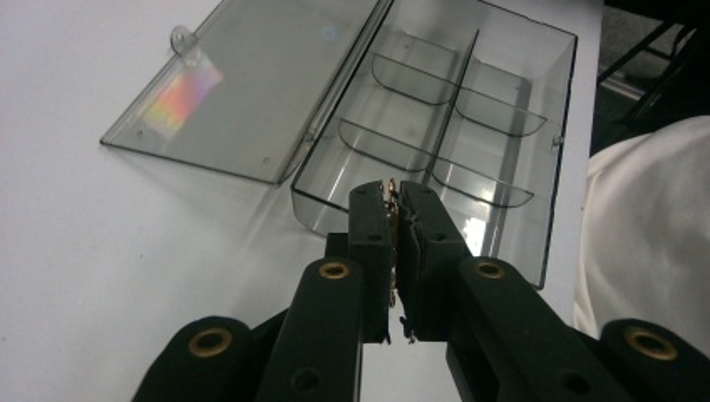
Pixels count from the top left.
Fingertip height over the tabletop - 9.2 cm
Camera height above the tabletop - 19.6 cm
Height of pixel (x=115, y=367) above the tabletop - 0.0 cm
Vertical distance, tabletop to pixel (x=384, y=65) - 1.9 cm
